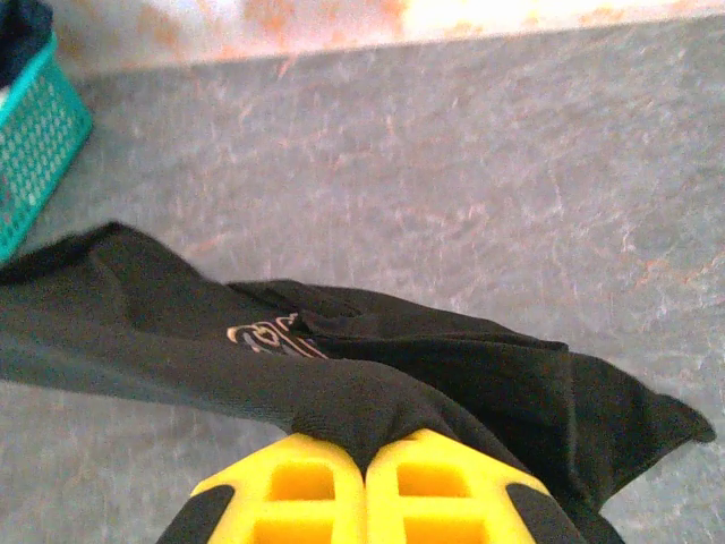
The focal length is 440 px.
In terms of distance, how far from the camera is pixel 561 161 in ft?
1.274

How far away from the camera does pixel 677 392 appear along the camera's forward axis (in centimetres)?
30.2

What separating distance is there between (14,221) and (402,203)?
40.9 cm

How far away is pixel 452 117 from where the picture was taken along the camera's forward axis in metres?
0.431

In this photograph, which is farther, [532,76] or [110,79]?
[110,79]

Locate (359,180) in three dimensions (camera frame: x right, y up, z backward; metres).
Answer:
(-0.007, 0.084, -0.424)

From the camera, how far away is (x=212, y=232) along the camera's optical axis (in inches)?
17.12

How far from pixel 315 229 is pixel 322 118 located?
13.2cm

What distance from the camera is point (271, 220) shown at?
42.7 centimetres

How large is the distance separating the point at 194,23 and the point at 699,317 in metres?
0.583

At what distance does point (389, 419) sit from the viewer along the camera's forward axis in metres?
0.084

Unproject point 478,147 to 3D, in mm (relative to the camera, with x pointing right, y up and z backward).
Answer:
(104, 112, -411)

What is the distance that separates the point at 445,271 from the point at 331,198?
13.2cm

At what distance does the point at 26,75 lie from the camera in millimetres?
422

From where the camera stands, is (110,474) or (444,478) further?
(110,474)

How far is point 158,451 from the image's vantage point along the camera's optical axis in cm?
36.0

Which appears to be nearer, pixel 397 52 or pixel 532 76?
pixel 532 76

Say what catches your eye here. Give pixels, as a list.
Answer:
- tan emblem (278, 337)
